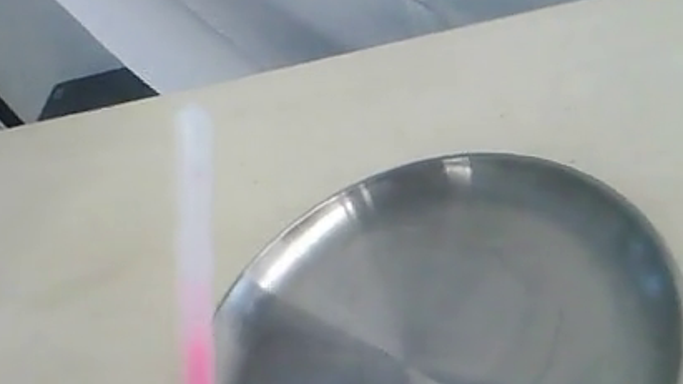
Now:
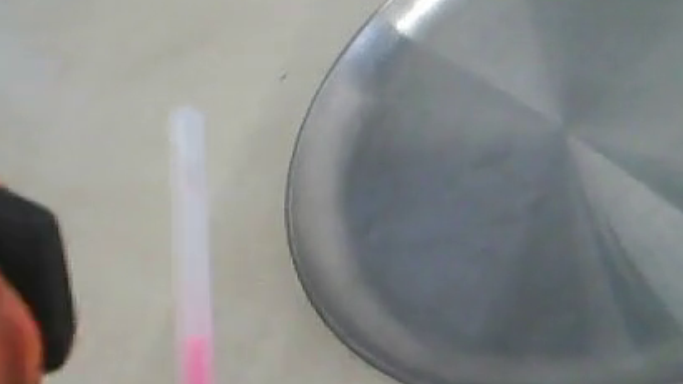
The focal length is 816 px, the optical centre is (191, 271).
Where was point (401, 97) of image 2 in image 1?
[274, 340]
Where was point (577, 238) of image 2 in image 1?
out of view
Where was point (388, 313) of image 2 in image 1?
out of view
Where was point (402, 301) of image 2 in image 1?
out of view
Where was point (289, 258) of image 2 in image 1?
out of view
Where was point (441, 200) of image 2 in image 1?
out of view
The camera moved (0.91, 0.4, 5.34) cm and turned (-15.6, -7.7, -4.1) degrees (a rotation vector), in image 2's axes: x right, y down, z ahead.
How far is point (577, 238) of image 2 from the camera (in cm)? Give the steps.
Match in image 1: out of view, so can't triangulate
Estimated depth: about 32.6 cm
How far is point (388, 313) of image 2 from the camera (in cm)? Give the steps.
Match in image 1: out of view, so can't triangulate
Estimated depth: about 36.9 cm
